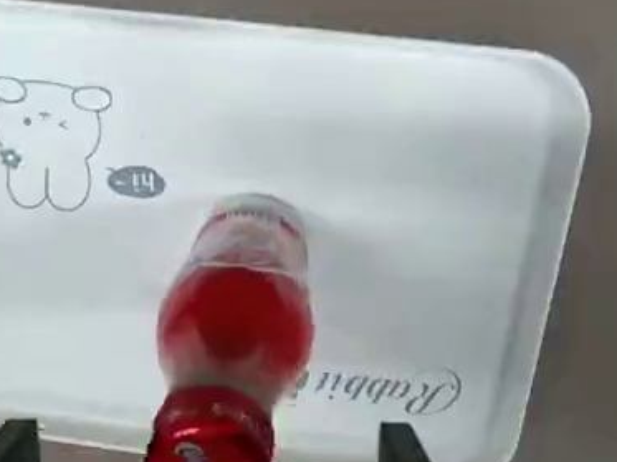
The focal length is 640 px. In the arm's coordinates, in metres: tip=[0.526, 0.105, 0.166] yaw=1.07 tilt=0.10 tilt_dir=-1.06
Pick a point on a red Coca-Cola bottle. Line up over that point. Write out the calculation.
Red Coca-Cola bottle: pixel (219, 351)
Where the gripper would land: (212, 436)
Gap right in the picture ≈ 0.000 m
Gap up in the picture ≈ 0.015 m
Picture right, in the arm's axes = (cos(yaw), sin(yaw)) = (cos(1.07), sin(1.07)) = (0.480, 0.877)
Picture up, in the arm's axes = (-sin(yaw), cos(yaw)) = (-0.877, 0.480)
Move = gap right * picture right + gap up * picture up = 0.000 * (0.480, 0.877) + 0.015 * (-0.877, 0.480) = (-0.013, 0.007) m
New position = tip + move = (0.526, 0.105) + (-0.013, 0.007) = (0.513, 0.112) m
Length of the move = sqrt((-0.013)^2 + 0.007^2) = 0.015 m
Lined up before the move (within 0.02 m)? 0.015 < 0.02, so yes
